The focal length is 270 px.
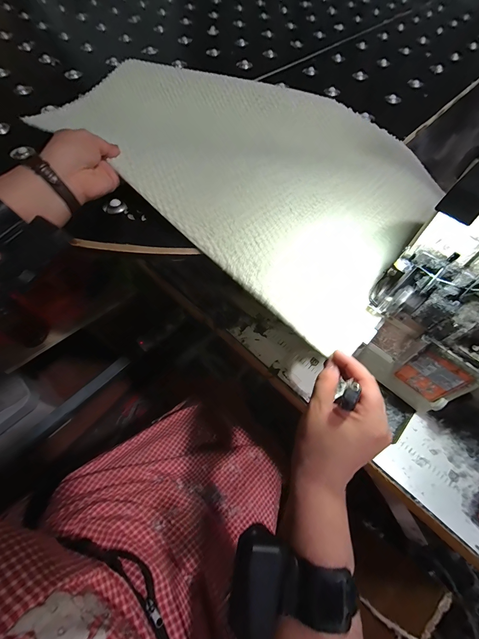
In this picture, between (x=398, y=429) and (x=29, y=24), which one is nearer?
(x=398, y=429)

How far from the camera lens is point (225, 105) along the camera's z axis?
466mm

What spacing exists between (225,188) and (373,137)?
0.28 m

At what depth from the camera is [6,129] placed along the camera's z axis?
1.465ft

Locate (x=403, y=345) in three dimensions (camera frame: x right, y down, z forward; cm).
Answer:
(19.0, 3.0, 31.6)

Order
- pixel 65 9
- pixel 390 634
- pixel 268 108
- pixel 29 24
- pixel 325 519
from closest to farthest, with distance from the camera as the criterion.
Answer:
1. pixel 325 519
2. pixel 390 634
3. pixel 268 108
4. pixel 29 24
5. pixel 65 9

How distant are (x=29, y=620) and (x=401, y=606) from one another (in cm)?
42.1

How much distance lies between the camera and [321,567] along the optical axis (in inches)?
8.05

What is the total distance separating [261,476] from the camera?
19.45 inches

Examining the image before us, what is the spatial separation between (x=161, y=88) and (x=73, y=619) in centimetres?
66.6

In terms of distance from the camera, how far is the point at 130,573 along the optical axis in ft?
1.00

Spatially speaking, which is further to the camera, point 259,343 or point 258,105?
point 258,105

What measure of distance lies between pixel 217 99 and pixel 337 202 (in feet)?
0.96

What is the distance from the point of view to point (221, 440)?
52.1 cm

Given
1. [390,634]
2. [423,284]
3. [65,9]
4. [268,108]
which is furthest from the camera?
[65,9]

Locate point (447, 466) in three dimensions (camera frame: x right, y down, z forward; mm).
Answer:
(244, 173, 321)

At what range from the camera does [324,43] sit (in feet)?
2.31

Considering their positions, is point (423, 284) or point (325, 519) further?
point (423, 284)

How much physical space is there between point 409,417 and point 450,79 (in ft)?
2.46

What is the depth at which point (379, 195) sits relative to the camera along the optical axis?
37.8 centimetres

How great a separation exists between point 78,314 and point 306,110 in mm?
715

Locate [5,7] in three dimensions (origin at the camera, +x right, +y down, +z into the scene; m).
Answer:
(-0.634, -0.846, 0.740)

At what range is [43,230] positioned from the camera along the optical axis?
259mm
